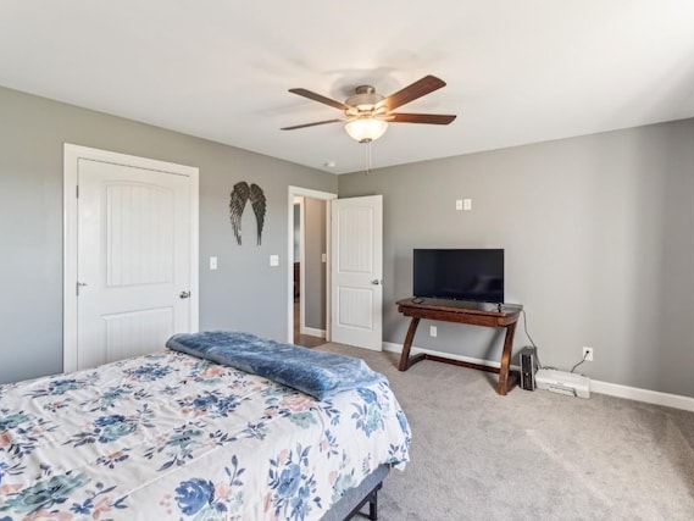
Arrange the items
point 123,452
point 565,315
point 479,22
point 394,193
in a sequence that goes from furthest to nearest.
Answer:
point 394,193
point 565,315
point 479,22
point 123,452

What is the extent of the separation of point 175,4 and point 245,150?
2348mm

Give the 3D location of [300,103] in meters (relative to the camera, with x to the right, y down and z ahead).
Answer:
(-0.34, -1.13, 2.74)

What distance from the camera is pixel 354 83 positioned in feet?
7.97

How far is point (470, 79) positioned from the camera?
2431mm

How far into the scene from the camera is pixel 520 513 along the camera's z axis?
197 cm

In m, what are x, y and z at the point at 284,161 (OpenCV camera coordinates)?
(-0.73, -1.15, 4.43)

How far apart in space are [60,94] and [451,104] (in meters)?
2.72

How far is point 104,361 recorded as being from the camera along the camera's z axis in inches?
115

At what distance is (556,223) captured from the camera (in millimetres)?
3773

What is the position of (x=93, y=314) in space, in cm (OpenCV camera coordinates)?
(-194, 41, 284)

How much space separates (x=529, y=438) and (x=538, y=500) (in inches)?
27.7

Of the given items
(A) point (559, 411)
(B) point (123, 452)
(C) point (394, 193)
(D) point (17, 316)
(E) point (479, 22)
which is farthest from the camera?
(C) point (394, 193)

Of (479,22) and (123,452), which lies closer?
(123,452)

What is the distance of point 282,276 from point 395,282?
1.42 metres

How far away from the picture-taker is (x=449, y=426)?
113 inches

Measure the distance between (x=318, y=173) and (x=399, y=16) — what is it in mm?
3256

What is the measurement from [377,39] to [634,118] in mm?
2478

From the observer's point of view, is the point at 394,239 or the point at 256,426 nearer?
the point at 256,426

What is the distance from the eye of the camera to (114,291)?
2958mm

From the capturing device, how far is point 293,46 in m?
2.01

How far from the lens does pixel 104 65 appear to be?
2.16 meters

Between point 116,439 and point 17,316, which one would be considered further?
point 17,316
